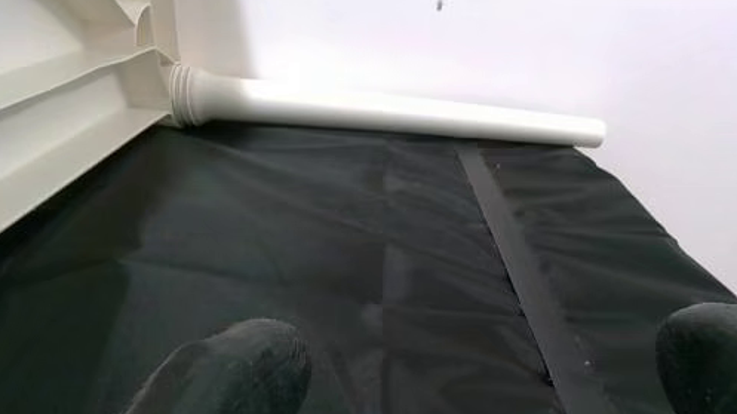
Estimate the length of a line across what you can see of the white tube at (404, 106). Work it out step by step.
True size: about 34.7 cm
Endpoints: (172, 94), (586, 117)
Size in pixels = sqrt((586 - 172)^2 + (117 - 94)^2) = 415 px
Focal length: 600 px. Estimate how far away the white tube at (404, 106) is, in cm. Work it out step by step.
Distance = focal length * true size / size in pixels = 600 * 34.7 / 415 = 50.2 cm
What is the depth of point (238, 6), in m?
0.511
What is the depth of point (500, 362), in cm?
22.7
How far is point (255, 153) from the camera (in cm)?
42.7
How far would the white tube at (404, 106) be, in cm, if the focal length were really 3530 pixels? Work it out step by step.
Distance = focal length * true size / size in pixels = 3530 * 34.7 / 415 = 295.2 cm
